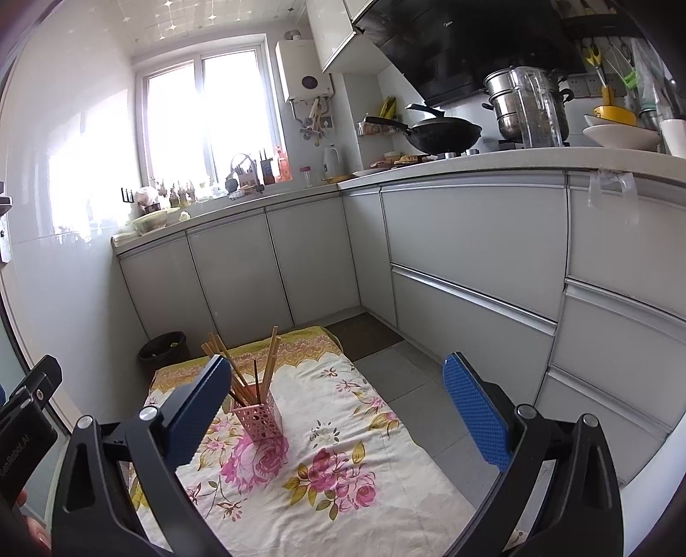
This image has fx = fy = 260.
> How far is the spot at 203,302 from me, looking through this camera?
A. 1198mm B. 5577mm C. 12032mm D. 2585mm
A. 1198mm
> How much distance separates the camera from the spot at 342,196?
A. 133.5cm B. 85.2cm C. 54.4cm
A. 133.5cm
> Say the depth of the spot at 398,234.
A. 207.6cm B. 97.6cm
B. 97.6cm
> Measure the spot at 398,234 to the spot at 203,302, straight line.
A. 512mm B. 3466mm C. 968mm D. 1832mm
C. 968mm
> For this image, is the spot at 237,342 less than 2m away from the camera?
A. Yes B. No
A. Yes
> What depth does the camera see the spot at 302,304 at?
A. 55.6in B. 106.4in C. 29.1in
A. 55.6in
